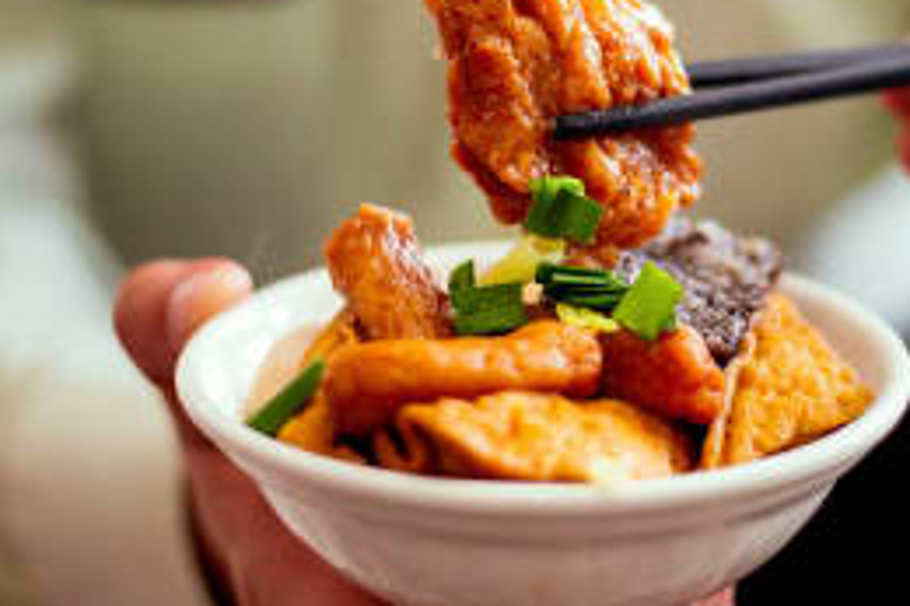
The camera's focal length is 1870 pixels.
distance from camera to the white ceramic bowl at (533, 527) - 0.297 m
the spot at (229, 341) depth value - 0.343 m
camera range to the braised food piece at (554, 71) - 0.347 m
the spot at (533, 1) depth - 0.341 m
front-most of the black chopsticks at (862, 71), the fried tofu cube at (544, 439) - The fried tofu cube
